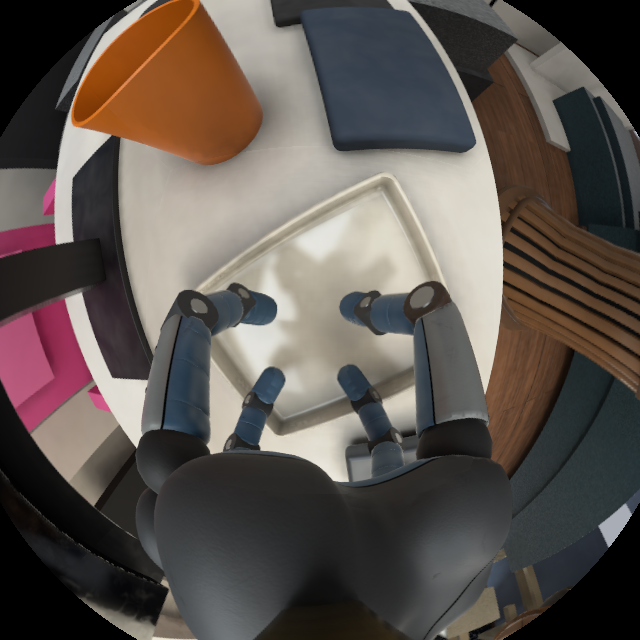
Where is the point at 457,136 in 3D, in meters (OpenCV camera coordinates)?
(0.114, -0.152, 0.113)

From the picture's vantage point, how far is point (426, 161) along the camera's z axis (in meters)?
0.148

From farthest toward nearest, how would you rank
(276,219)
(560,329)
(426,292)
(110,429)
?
(110,429) > (560,329) > (276,219) > (426,292)

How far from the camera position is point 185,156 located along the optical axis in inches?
4.96

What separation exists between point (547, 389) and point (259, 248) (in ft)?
7.194

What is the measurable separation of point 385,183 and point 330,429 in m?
0.267

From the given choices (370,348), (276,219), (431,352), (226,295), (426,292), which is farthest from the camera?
(370,348)

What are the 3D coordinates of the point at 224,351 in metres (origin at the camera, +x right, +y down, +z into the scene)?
(-0.099, 0.033, 0.214)

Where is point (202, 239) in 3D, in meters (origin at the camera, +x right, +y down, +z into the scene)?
(-0.115, -0.078, 0.186)

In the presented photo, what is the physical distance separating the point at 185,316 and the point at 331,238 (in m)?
0.135

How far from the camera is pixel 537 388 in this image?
3.465ft

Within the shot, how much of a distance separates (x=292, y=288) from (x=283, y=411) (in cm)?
14.3

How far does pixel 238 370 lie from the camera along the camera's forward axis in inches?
8.68

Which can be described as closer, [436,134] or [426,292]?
[426,292]

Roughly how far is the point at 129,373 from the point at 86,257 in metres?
0.179

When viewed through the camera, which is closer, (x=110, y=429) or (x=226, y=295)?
(x=226, y=295)

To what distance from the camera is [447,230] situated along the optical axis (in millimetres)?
168

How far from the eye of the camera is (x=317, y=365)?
0.707 feet

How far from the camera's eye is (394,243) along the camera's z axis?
17.3 cm

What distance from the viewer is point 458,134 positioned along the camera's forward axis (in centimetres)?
11.2

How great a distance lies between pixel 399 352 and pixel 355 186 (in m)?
0.153

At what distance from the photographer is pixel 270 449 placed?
0.899 feet
